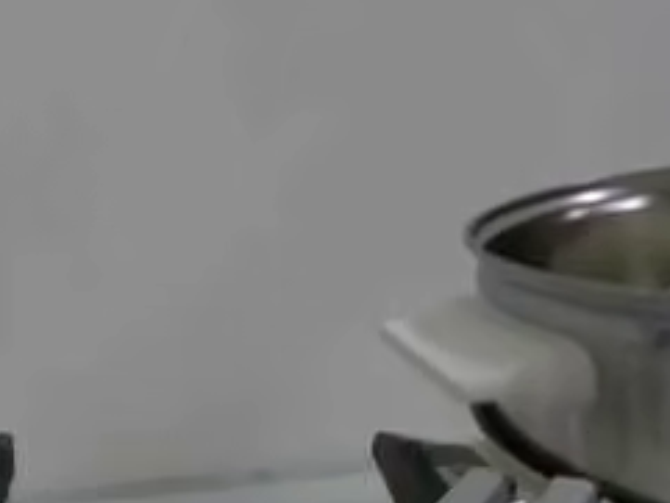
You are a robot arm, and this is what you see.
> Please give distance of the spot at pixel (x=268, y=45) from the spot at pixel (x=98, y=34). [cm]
12 cm
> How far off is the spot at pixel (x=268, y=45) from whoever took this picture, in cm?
62 cm
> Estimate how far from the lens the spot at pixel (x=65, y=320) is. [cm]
64 cm
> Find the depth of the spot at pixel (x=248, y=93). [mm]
629 mm
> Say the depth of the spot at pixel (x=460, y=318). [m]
0.35 m
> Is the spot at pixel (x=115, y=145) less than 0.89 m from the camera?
Yes
